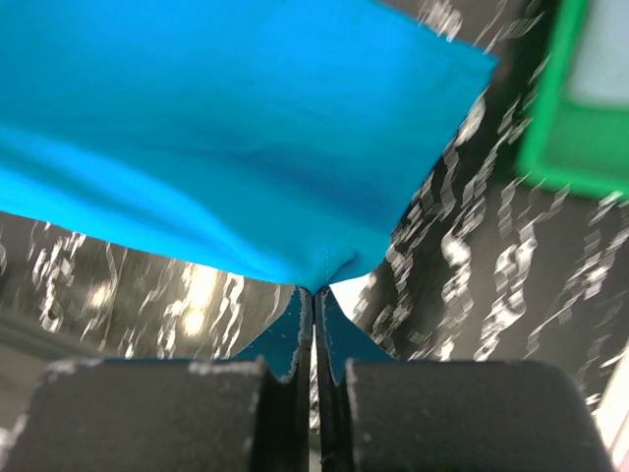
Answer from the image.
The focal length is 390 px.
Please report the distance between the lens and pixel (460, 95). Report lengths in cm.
~29.3cm
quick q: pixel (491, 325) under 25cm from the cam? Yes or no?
no
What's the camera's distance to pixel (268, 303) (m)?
~0.410m
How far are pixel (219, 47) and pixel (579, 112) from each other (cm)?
~31.0cm
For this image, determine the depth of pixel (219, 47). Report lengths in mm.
~264mm
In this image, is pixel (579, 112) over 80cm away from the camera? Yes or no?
no
